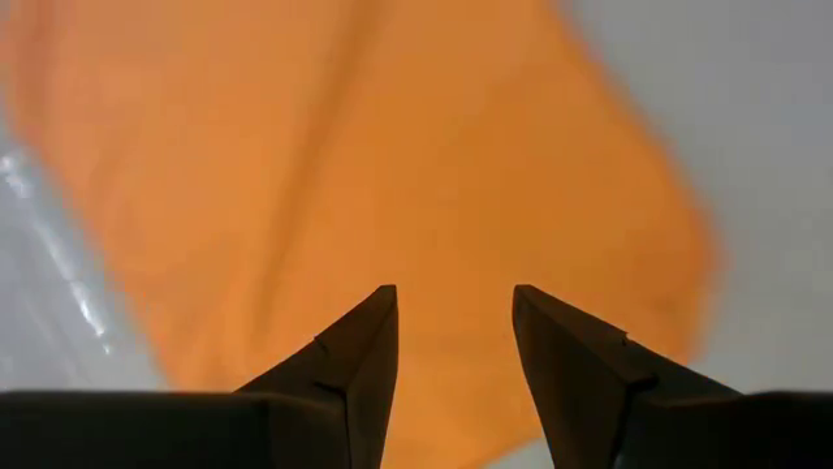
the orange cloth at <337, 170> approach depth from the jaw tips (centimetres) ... 11.7
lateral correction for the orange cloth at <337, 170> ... left
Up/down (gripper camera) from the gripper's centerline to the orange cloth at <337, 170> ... up
